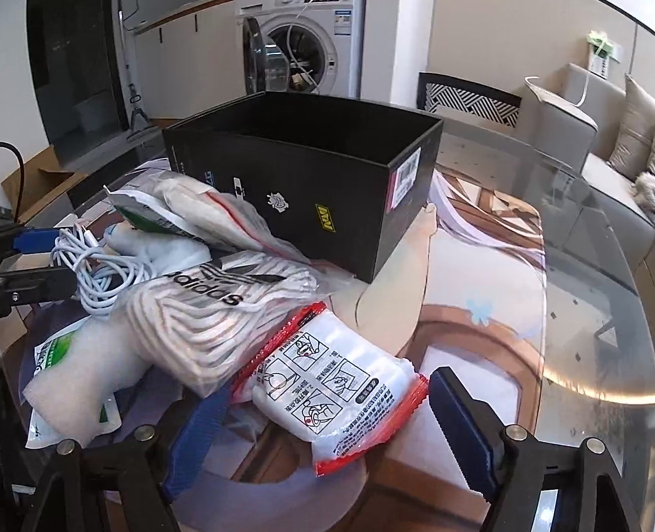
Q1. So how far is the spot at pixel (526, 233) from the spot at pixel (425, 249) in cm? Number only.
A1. 11.0

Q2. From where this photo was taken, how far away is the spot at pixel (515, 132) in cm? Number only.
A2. 112.8

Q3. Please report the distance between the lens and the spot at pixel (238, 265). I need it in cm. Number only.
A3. 13.6

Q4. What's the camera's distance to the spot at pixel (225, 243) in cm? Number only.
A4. 15.8

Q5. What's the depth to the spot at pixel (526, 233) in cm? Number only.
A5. 22.5

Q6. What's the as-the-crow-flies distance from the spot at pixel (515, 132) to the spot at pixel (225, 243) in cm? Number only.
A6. 148.0

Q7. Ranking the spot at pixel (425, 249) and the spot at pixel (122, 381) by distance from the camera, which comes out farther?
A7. spot at pixel (425, 249)

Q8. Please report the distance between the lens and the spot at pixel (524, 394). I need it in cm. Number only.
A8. 12.3

